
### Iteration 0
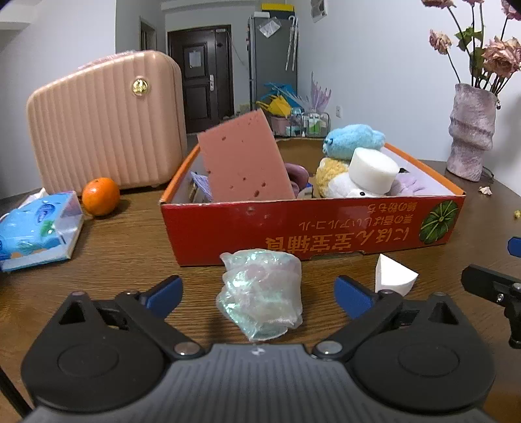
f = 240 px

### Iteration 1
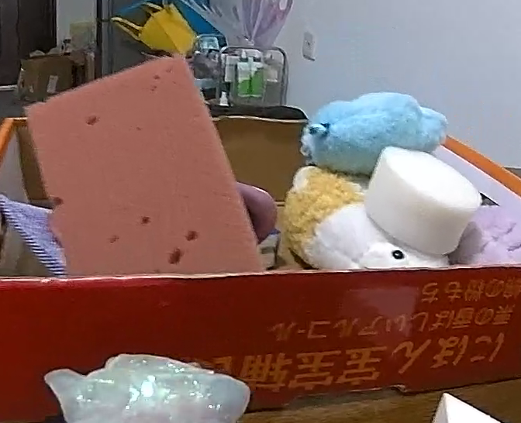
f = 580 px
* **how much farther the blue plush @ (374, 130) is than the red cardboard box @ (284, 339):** 10.1 centimeters
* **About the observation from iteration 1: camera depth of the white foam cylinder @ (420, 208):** 28.9 centimeters
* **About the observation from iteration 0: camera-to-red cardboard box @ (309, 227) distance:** 21.0 centimeters
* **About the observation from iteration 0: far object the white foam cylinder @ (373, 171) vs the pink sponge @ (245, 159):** the white foam cylinder
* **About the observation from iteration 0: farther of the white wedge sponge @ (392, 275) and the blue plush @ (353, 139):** the blue plush
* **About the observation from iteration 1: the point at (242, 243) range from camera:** 20.8 centimeters
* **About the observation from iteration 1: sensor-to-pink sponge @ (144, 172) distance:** 21.5 centimeters
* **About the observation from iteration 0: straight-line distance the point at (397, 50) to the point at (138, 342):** 137.4 centimeters
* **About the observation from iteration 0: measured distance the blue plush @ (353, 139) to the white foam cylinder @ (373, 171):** 5.5 centimeters
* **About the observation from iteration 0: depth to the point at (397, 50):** 84.7 centimeters
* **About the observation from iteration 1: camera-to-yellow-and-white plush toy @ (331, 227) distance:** 32.5 centimeters
